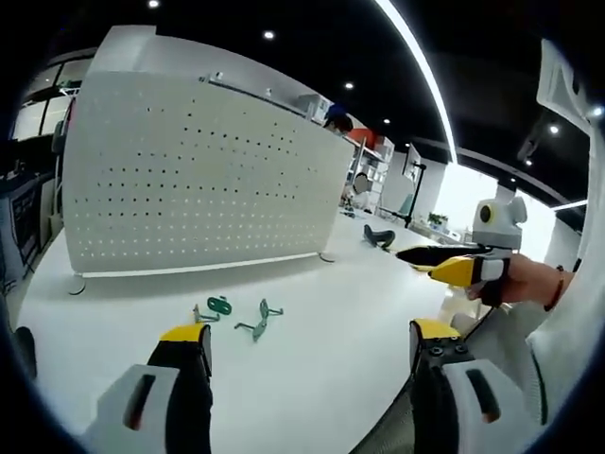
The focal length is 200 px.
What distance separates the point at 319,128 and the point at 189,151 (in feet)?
1.029

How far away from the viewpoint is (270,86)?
2487 mm

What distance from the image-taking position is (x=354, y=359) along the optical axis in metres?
0.267

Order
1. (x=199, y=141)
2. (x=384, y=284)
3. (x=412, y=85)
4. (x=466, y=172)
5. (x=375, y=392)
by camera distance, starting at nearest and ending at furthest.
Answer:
1. (x=375, y=392)
2. (x=199, y=141)
3. (x=384, y=284)
4. (x=412, y=85)
5. (x=466, y=172)

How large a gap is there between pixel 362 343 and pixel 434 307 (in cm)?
32.5

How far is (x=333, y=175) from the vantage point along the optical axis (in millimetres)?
561

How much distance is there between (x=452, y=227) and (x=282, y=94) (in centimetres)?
492.0

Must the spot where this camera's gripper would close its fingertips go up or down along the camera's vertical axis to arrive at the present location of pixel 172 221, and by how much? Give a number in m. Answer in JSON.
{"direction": "up", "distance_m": 0.068}

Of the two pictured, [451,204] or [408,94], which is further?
[451,204]

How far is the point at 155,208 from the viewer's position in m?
0.281

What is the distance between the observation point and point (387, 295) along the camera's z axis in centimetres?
49.9

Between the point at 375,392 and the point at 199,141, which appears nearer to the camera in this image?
the point at 375,392

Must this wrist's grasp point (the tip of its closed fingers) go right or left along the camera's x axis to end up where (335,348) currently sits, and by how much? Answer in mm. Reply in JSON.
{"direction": "right", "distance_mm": 49}

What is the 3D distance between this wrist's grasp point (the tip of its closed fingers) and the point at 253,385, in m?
0.168

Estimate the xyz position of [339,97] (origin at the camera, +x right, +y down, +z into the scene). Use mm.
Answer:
(687, -2776, 3455)

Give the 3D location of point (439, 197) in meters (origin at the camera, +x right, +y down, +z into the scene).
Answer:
(3.559, -0.920, 4.480)

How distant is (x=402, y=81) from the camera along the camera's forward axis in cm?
228.8

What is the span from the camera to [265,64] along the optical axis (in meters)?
2.256

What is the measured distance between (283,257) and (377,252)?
49.0 centimetres

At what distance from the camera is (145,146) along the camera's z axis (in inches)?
8.87

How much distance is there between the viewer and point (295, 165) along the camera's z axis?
458 mm

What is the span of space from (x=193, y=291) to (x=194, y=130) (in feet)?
0.953

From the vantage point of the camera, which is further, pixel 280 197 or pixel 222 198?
pixel 280 197

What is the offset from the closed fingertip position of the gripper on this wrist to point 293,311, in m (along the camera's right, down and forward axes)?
(-0.023, 0.101, 0.233)

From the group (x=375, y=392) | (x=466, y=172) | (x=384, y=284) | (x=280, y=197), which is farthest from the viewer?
(x=466, y=172)

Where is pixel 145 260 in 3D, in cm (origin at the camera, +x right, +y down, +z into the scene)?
(-31.5, 5.7, 29.3)

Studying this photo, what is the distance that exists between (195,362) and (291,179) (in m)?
0.444
